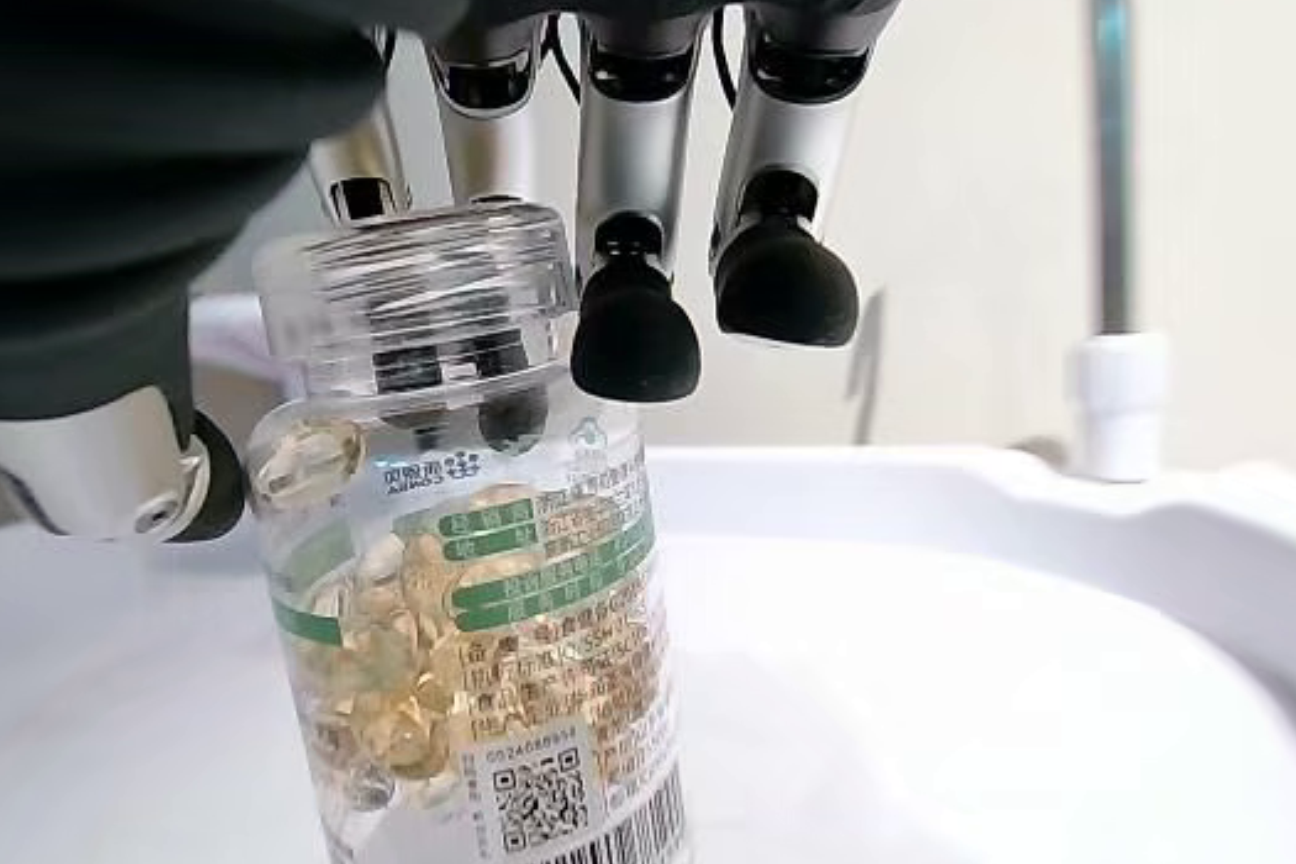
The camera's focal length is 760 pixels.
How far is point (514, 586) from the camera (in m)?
0.086
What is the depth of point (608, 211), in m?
0.105
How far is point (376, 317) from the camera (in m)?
0.083
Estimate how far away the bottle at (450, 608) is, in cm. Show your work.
Real size ≈ 4.5 cm
Edges: (283, 640), (654, 571)
Size in the image = sqrt((654 - 283)^2 + (640 - 571)^2) = 377 px
Distance = focal length * real size / size in the image = 760 * 4.5 / 377 = 9.1 cm
